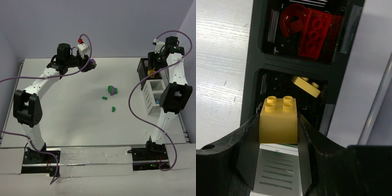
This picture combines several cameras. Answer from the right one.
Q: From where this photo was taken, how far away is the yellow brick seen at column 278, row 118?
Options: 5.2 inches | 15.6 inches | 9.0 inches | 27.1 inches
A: 5.2 inches
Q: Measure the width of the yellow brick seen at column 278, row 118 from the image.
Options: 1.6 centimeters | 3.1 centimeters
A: 3.1 centimeters
